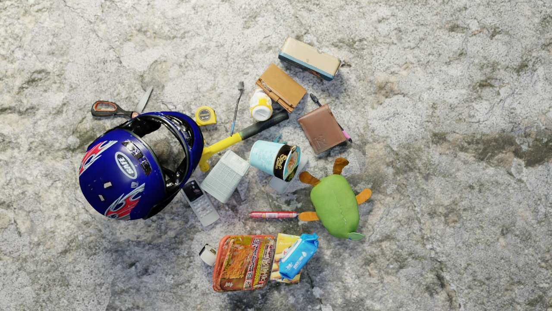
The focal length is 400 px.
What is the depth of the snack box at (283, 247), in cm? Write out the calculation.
Edge pixels: (292, 235), (284, 282)
Actual size across the line of sight ≈ 14.5 cm
Apparent size = √((292 - 284)² + (282 - 235)²) = 48 px
Depth = focal length × actual size / apparent size = 400 × 14.5 / 48 = 120.8 cm
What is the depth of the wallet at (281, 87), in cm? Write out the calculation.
Edge pixels: (263, 72), (299, 102)
Actual size across the line of sight ≈ 13.2 cm
Apparent size = √((299 - 263)² + (102 - 72)²) = 47 px
Depth = focal length × actual size / apparent size = 400 × 13.2 / 47 = 112.3 cm
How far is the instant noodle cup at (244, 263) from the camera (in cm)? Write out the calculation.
Edge pixels: (215, 261), (272, 261)
Actual size across the line of sight ≈ 16.4 cm
Apparent size = 272 - 215 = 57 px
Depth = focal length × actual size / apparent size = 400 × 16.4 / 57 = 115.1 cm
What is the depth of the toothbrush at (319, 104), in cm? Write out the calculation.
Edge pixels: (310, 93), (352, 142)
Actual size across the line of sight ≈ 19.0 cm
Apparent size = √((352 - 310)² + (142 - 93)²) = 65 px
Depth = focal length × actual size / apparent size = 400 × 19.0 / 65 = 116.9 cm
